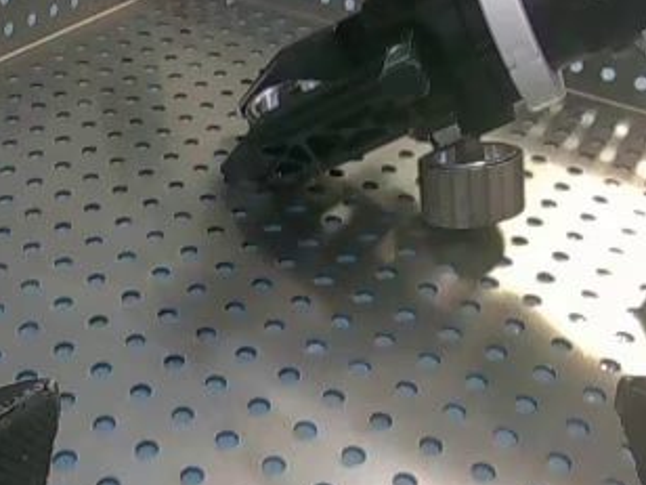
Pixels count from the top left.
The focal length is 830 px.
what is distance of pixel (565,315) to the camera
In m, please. 0.264 meters
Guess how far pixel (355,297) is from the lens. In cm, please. 26.7 centimeters
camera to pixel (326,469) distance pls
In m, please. 0.209 meters
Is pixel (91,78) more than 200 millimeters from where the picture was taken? yes
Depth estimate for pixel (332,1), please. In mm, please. 433 millimeters
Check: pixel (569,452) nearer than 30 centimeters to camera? yes
